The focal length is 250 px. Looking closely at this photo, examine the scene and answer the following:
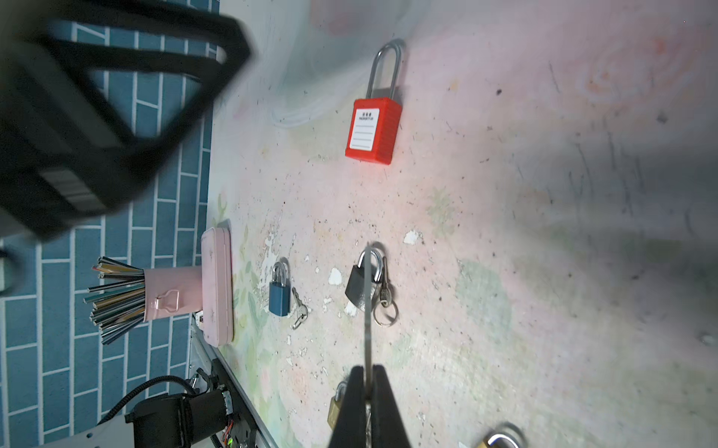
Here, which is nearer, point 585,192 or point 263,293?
point 585,192

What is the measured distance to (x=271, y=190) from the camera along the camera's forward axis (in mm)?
364

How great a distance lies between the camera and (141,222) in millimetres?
564

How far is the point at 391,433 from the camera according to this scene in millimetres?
64

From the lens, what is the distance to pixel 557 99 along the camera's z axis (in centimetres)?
13.6

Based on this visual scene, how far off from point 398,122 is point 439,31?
0.064m

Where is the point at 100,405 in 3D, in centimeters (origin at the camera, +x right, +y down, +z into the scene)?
(-60.1, 36.0, 56.9)

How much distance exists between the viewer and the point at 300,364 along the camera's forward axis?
306 millimetres

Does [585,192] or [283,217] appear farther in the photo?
[283,217]

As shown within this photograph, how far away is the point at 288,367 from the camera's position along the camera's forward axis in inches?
12.89

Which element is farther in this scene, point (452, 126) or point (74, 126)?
point (452, 126)

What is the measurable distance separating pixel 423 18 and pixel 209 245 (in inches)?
18.37

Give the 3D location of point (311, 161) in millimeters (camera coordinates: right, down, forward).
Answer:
(-62, -79, 296)

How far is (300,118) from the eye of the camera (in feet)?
1.032

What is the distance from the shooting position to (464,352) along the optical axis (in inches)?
6.65

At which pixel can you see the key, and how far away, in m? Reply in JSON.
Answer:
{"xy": [386, 296], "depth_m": 0.213}

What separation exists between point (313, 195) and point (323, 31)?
17.4 cm

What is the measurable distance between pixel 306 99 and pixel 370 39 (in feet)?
0.347
